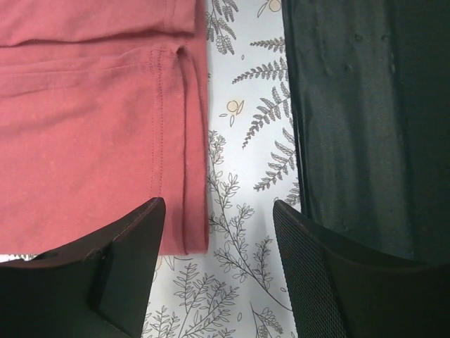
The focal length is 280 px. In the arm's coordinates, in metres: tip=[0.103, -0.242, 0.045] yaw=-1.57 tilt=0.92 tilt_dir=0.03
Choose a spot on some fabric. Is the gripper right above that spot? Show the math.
Fabric: pixel (103, 116)
Where the gripper would land: (219, 201)
Gap right in the picture: about -0.078 m
Gap up in the picture: about 0.056 m
Picture right, in the arm's axes = (cos(yaw), sin(yaw)) = (cos(-1.57), sin(-1.57)) = (0.001, -1.000)
Picture up, in the arm's axes = (-sin(yaw), cos(yaw)) = (1.000, 0.001)
Move = gap right * picture right + gap up * picture up = -0.078 * (0.001, -1.000) + 0.056 * (1.000, 0.001) = (0.056, 0.078) m
New position = tip + move = (0.103, -0.242) + (0.056, 0.078) = (0.159, -0.164) m
Length of the move = sqrt(0.056^2 + 0.078^2) = 0.096 m
Lined up (within 0.02 m)? 0.096 >= 0.02, so no
